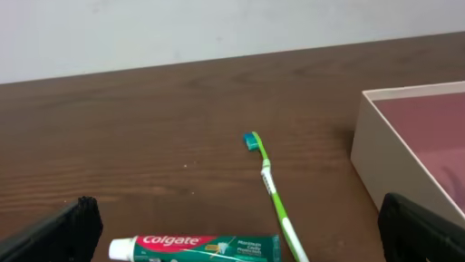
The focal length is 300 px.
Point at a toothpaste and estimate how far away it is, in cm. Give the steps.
Location: (233, 250)
Edge pixels: (109, 252), (279, 252)
Apparent size = 279 − 109 = 170 px
Actual size ≈ 14.8 cm
Distance = focal length × actual size / apparent size = 300 × 14.8 / 170 = 26.1 cm
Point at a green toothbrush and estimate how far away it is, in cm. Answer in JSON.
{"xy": [253, 140], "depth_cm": 37.6}
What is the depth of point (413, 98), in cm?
30.4
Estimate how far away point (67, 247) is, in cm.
7.8
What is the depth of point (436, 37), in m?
0.628
